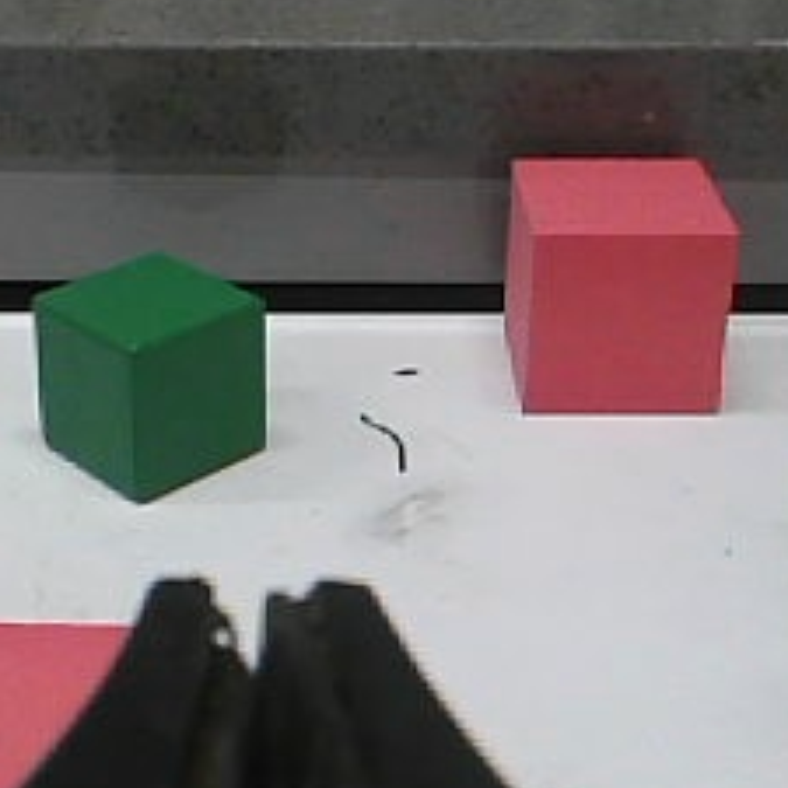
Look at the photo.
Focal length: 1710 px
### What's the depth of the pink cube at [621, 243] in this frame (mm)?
494 millimetres.

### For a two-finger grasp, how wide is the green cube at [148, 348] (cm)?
6.4 centimetres.

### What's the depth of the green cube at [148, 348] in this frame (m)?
0.460 metres.

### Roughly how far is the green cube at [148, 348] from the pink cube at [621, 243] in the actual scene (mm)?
141 millimetres.

